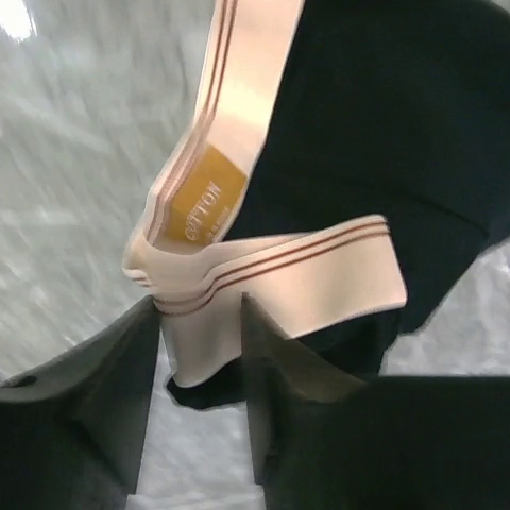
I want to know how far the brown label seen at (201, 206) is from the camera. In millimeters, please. ~160 millimeters
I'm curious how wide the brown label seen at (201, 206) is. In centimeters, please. ~2.2 centimeters
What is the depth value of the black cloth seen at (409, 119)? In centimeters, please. ~19.3 centimeters
